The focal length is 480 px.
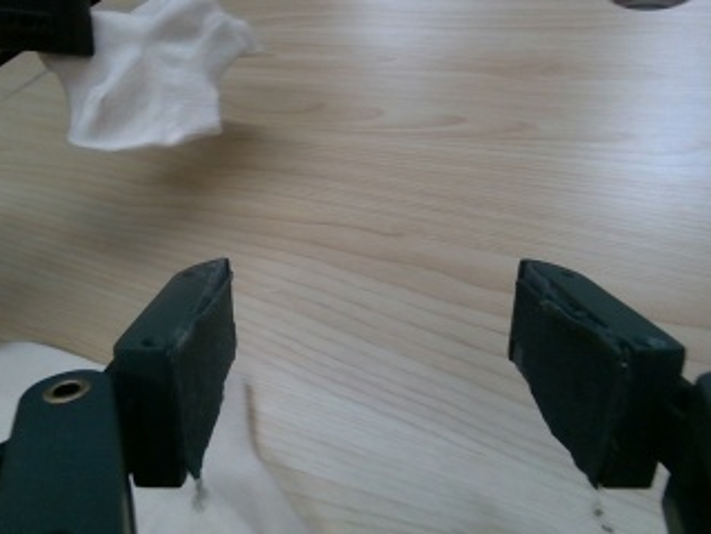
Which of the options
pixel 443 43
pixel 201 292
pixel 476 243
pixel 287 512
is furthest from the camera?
pixel 443 43

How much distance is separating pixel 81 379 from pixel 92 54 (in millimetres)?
202

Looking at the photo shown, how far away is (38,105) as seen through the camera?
1.276 ft

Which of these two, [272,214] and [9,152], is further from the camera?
[9,152]

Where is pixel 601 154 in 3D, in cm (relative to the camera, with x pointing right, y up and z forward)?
(12.1, 5.5, 24.2)

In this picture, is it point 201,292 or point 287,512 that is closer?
point 201,292

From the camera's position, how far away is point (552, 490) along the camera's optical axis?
0.492 ft

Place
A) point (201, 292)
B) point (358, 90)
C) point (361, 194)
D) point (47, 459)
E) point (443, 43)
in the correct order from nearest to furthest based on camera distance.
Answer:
point (47, 459), point (201, 292), point (361, 194), point (358, 90), point (443, 43)

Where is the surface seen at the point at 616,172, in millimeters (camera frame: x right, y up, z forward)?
(123, 45, 232)

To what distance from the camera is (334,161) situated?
0.899 ft

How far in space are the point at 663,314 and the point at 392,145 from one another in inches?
6.16

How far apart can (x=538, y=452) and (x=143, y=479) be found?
129mm

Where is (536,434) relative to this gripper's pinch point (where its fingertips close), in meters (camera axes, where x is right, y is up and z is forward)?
(0.056, -0.049, 0.049)

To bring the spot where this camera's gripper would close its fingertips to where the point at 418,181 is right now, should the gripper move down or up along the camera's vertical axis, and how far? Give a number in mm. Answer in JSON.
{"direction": "up", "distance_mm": 51}

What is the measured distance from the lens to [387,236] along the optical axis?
0.752ft

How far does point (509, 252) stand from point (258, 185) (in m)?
0.14

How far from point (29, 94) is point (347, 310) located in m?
0.39

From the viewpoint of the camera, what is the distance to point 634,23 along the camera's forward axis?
31.5 cm

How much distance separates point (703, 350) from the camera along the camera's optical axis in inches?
6.73

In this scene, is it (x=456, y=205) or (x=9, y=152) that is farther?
(x=9, y=152)

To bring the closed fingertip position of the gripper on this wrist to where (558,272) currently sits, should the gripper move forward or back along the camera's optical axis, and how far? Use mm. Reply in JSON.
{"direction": "back", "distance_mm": 19}

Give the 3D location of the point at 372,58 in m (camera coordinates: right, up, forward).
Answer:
(0.011, 0.147, 0.341)

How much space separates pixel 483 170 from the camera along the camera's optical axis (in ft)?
0.81

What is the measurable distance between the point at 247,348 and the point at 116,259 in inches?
4.05

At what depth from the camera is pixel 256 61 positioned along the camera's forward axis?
0.37 metres

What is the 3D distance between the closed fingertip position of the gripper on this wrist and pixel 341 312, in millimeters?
94

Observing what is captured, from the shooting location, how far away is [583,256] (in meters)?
0.20
